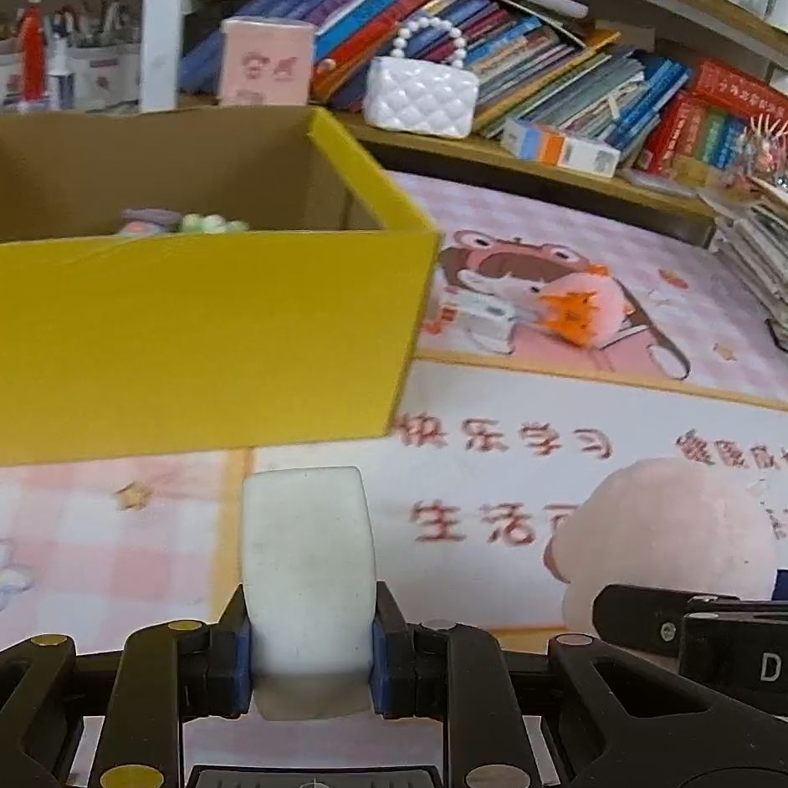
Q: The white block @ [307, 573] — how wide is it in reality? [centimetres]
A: Maybe 2.6 centimetres.
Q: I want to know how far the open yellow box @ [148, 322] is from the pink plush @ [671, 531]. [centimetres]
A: It comes to 20.2 centimetres.
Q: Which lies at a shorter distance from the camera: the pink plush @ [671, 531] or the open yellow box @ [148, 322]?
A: The pink plush is nearer the lens.
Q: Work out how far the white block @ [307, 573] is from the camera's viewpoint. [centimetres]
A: 12.4 centimetres from the camera.
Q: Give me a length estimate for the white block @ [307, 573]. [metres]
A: close to 0.055 metres
